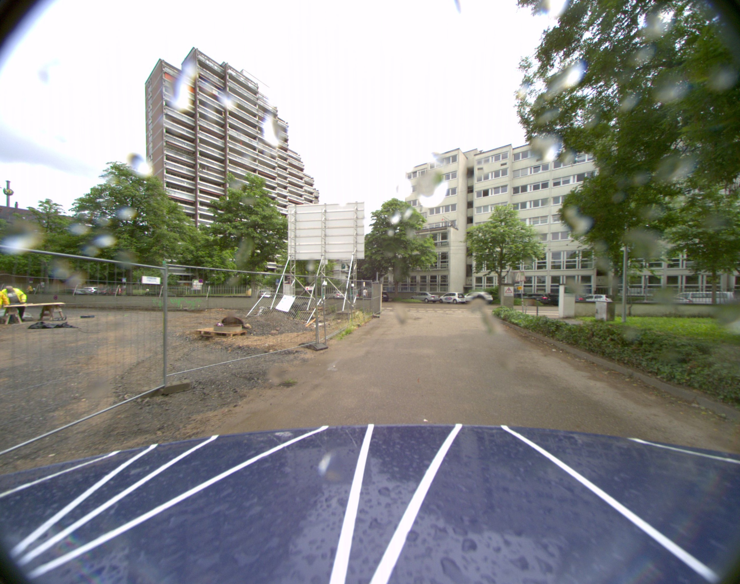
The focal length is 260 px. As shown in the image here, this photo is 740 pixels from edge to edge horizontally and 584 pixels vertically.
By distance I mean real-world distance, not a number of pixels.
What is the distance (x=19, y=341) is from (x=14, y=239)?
127ft

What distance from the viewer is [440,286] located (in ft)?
139

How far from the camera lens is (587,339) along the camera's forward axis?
5744 millimetres

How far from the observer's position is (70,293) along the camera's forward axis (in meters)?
20.8

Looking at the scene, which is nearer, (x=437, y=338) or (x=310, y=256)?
(x=437, y=338)

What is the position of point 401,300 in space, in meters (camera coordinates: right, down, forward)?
(4.19, 0.71, 35.98)

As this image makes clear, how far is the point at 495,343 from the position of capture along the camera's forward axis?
26.3 ft

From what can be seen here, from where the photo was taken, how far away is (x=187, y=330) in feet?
34.8

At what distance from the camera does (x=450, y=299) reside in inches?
1322

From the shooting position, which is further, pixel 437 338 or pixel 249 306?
pixel 249 306

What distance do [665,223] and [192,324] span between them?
18670 millimetres

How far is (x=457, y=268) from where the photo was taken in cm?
4370

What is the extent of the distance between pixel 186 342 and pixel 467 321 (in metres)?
12.4

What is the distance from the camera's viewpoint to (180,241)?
26.3 metres

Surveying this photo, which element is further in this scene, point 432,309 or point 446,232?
point 446,232

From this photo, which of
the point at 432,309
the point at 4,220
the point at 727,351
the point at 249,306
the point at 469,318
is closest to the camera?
the point at 727,351

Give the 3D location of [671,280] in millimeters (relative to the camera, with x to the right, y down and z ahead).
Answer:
(48257, -2380, 41820)

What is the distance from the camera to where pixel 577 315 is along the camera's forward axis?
13.9m

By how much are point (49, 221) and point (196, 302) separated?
23.1 m

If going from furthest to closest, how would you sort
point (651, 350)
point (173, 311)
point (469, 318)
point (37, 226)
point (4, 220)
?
point (4, 220) → point (37, 226) → point (173, 311) → point (469, 318) → point (651, 350)

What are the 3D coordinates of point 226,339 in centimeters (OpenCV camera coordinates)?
(-425, 130, 760)

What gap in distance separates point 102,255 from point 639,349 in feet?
115

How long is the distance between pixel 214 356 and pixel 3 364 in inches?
175
